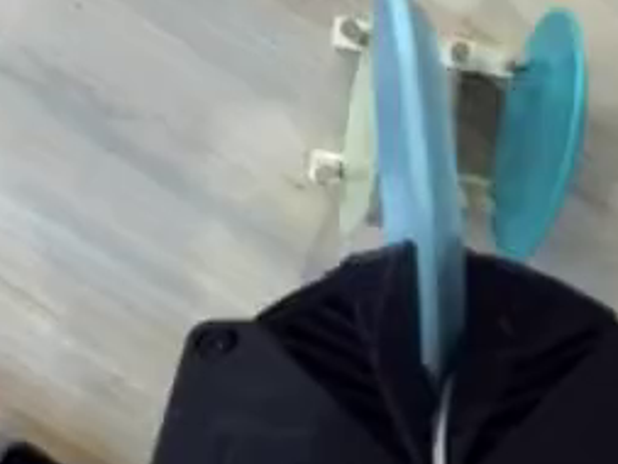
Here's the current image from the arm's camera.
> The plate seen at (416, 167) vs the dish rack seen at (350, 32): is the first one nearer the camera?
Yes
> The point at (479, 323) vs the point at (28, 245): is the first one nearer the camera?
Yes
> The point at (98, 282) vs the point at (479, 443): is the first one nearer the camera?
No
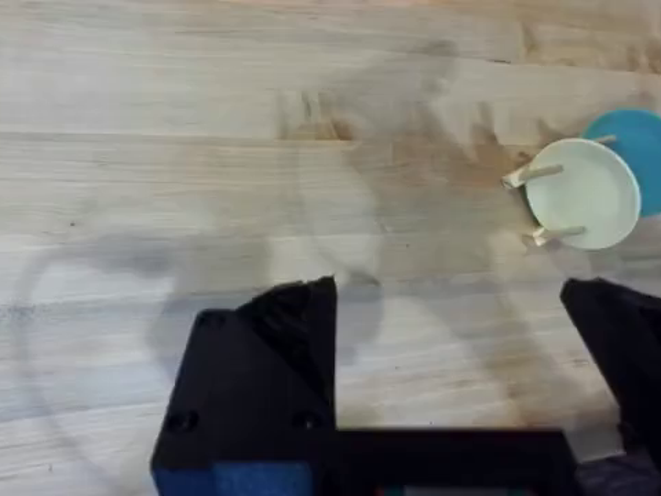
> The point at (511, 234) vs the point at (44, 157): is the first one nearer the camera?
No
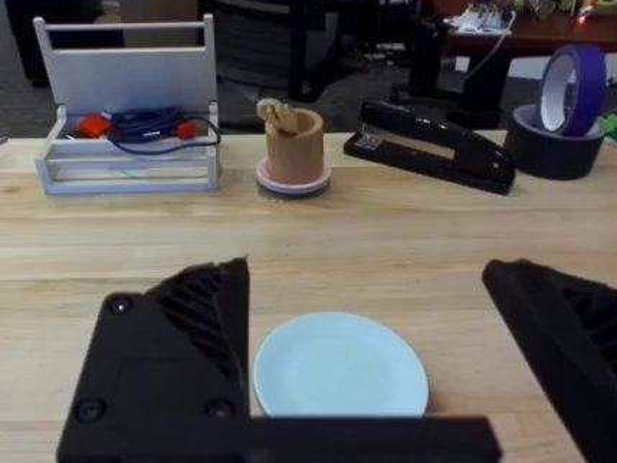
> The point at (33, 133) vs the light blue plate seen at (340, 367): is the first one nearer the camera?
No
